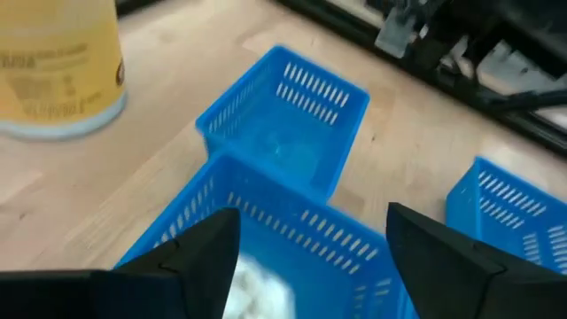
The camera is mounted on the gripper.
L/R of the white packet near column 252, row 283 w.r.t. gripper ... left
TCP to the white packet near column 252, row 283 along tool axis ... 6.6 cm
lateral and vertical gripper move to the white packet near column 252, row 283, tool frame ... left by 3.4 cm, down by 9.6 cm
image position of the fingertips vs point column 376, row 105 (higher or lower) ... lower
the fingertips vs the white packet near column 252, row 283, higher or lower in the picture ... higher
